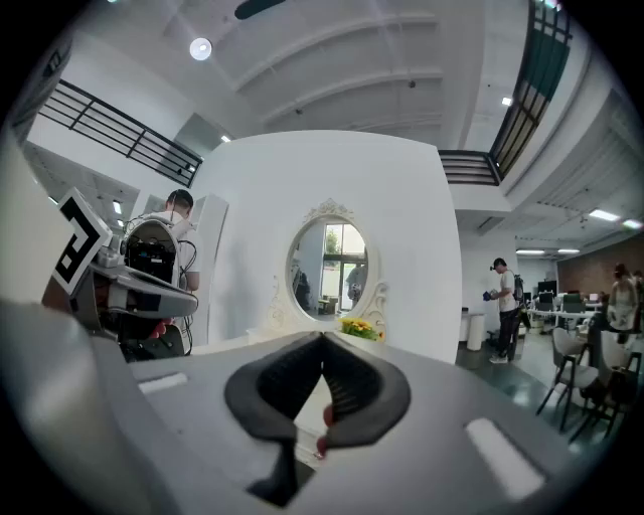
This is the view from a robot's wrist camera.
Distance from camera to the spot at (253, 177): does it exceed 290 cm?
no
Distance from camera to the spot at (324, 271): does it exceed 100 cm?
no
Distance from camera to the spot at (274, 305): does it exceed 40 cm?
yes
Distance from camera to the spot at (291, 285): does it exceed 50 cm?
yes
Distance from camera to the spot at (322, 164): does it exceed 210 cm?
no
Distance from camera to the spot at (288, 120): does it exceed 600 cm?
no
